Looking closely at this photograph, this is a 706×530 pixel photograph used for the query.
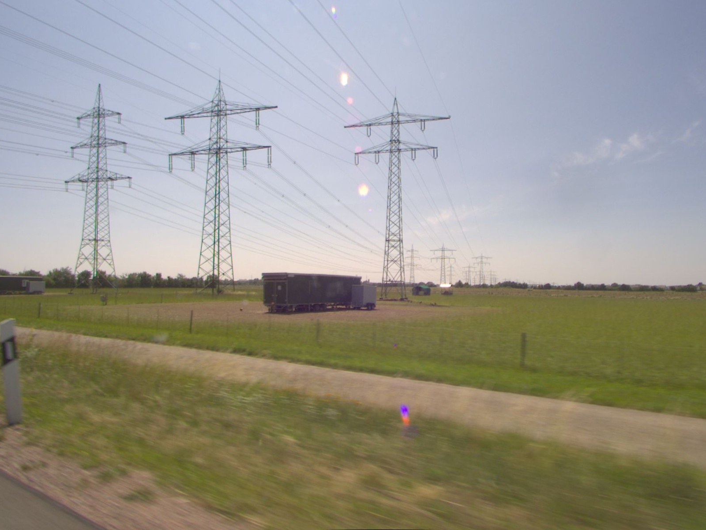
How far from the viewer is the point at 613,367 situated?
12.8 meters

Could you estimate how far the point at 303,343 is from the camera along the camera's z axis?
1747 cm

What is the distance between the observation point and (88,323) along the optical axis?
84.6 feet

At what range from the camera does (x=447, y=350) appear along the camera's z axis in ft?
53.4

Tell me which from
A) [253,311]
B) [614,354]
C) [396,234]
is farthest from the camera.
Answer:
[396,234]

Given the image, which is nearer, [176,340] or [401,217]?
[176,340]

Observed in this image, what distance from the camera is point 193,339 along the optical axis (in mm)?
18057

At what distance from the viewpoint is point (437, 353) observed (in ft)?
48.6

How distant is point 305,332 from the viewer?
20917 mm

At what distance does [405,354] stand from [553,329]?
32.0 ft

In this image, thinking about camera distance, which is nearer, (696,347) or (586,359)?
(586,359)

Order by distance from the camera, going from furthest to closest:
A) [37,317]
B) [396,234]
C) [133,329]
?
1. [396,234]
2. [37,317]
3. [133,329]

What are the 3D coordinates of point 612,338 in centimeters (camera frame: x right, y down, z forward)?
(1176, 321, 1896)

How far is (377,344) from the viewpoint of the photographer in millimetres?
17200

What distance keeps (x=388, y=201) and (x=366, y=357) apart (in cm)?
5844

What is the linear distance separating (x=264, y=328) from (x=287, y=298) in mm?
15681

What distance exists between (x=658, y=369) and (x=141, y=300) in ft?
168

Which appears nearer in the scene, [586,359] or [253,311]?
[586,359]

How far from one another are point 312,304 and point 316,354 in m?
27.9

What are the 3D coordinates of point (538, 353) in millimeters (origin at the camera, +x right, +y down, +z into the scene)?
(6807, 3138, 15479)

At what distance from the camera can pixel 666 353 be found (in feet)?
50.9

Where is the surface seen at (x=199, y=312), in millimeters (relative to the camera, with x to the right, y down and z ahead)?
(-12980, 3887, 37460)

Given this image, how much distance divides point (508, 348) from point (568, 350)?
92.5 inches
